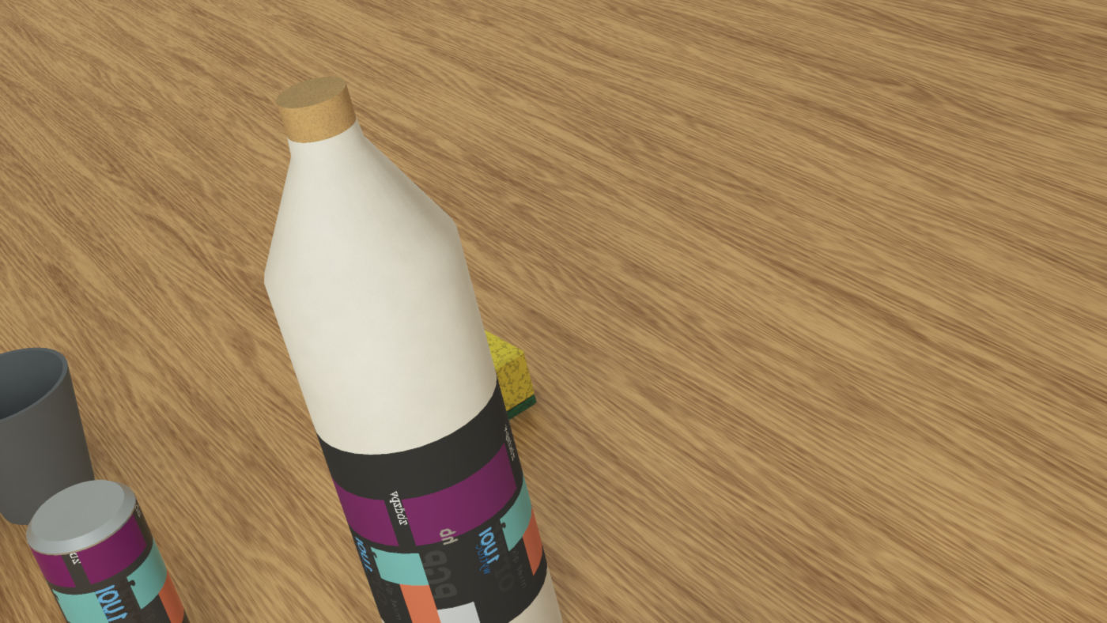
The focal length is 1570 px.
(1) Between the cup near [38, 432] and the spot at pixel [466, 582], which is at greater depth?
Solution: The cup near [38, 432], by depth.
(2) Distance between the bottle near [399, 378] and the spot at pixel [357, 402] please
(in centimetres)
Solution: Around 2.3 cm.
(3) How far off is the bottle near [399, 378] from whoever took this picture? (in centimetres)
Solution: It's roughly 67.7 cm from the lens.
